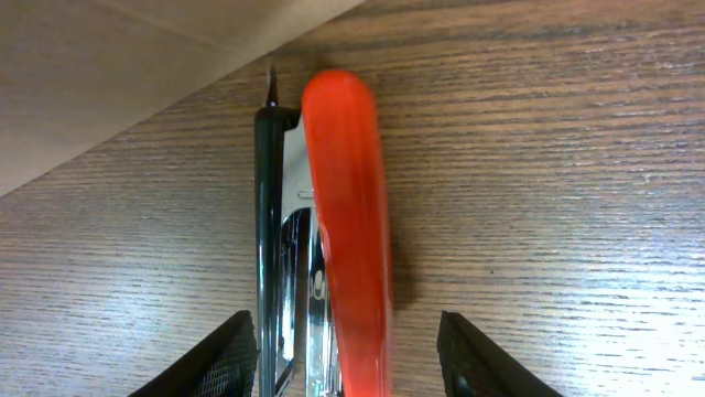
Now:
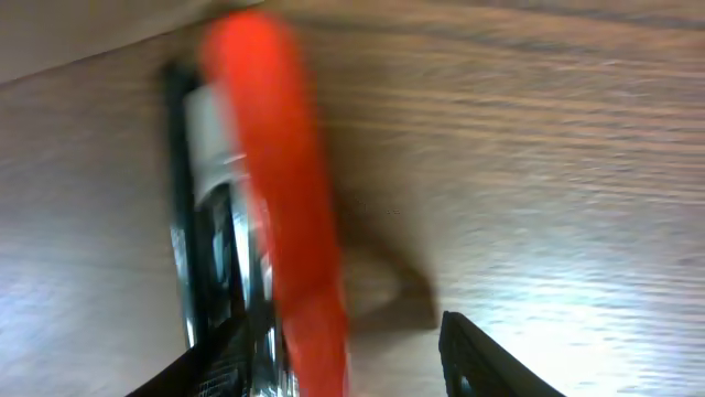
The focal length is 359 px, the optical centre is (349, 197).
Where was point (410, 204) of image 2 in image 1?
[446, 200]
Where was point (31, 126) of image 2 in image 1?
[137, 160]
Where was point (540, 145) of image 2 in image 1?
[574, 131]
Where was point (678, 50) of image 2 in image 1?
out of view
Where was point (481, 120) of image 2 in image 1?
[510, 114]
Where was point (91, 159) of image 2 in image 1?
[181, 182]
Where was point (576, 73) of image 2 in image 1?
[609, 54]
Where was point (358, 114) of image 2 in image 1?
[391, 122]
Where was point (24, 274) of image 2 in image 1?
[144, 274]
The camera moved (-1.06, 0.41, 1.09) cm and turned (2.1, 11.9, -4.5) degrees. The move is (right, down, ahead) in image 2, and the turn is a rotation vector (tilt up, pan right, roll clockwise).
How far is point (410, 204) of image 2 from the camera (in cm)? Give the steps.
Same point in image 1: (446, 200)
Lens distortion: small
Corrected for the turn = (446, 200) rotated by (-2.1, -11.9, 4.5) degrees = (368, 217)
Disparity in x = 368 - 410 = -42 px
Pixels from centre = 368 - 349 = 19 px
Depth = (focal length * move right - pixels from centre * move ahead) / disparity = (359 * (-1.06) - 19 * 1.09) / (-42) = (-380.54 - 20.71) / (-42) = -401.25 / (-42) = 9.6 cm
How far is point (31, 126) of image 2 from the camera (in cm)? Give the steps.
Same point in image 1: (137, 160)
Lens distortion: small
Corrected for the turn = (137, 160) rotated by (-2.1, -11.9, 4.5) degrees = (26, 146)
Disparity in y = 146 - 126 = 20 px
Pixels from centre = 146 - 197 = -51 px
Depth = (focal length * move down - pixels from centre * move ahead) / disparity = (359 * 0.41 - (-51) * 1.09) / 20 = (147.19 - (-55.59)) / 20 = 202.78 / 20 = 10.1 cm
